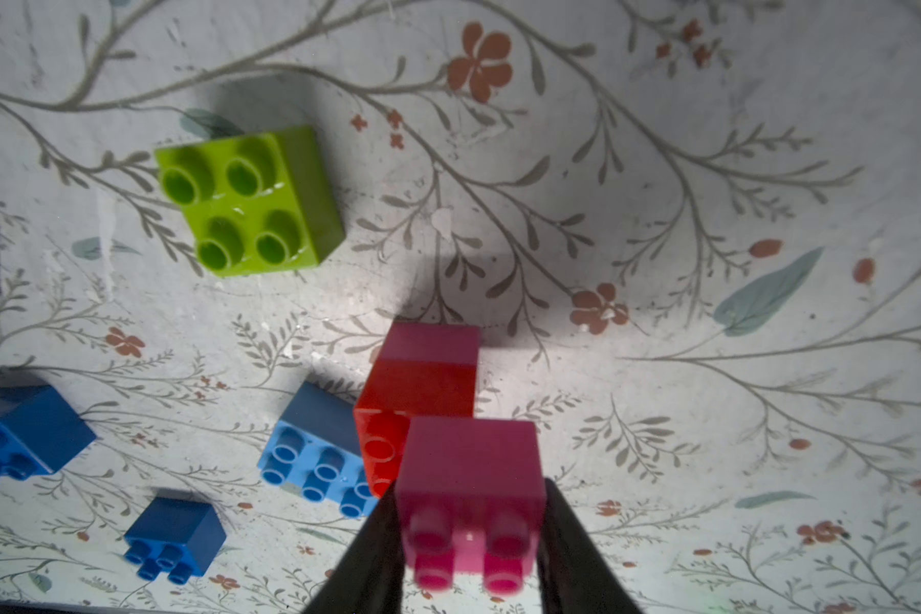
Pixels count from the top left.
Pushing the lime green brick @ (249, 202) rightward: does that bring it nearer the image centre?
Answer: yes
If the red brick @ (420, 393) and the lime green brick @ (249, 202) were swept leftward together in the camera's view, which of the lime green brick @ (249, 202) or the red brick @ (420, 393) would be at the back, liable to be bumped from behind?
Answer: the red brick
